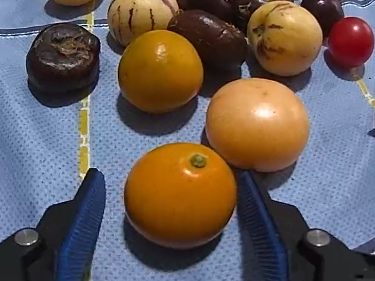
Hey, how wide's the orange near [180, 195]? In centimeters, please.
3.6
